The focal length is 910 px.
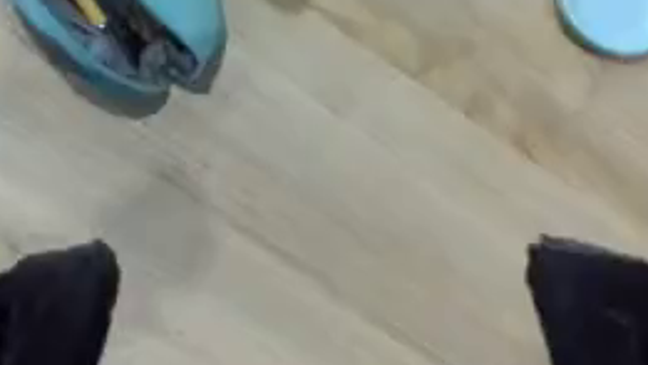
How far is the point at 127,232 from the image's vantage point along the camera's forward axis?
19.32 inches

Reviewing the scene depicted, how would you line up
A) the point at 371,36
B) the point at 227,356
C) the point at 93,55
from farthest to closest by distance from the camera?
the point at 371,36 → the point at 227,356 → the point at 93,55

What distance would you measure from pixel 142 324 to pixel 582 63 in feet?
1.009

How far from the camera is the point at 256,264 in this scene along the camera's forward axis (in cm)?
49.8

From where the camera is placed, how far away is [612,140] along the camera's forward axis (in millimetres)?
554

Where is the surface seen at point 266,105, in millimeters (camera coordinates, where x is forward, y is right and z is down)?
(523, -33, -44)

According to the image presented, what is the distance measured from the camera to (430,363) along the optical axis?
500mm

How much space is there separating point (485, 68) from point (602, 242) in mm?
125

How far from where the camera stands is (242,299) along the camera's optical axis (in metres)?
0.492

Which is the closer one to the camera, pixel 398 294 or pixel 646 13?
pixel 398 294

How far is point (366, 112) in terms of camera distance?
532mm

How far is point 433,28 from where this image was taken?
553 millimetres

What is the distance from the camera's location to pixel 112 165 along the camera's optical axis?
499 millimetres

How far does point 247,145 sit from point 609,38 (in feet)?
0.761

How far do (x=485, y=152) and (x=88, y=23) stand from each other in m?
0.236

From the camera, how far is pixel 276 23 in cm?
53.7

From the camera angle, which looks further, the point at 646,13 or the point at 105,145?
the point at 646,13

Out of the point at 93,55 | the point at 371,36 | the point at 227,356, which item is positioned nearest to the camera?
the point at 93,55

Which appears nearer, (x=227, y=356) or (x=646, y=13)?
(x=227, y=356)

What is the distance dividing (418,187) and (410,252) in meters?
0.038

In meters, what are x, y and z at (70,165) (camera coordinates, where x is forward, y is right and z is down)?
(0.495, -0.138, -0.009)

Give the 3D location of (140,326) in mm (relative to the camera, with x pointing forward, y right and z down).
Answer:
(479, -97, 77)

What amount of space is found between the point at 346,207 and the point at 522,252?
106 millimetres
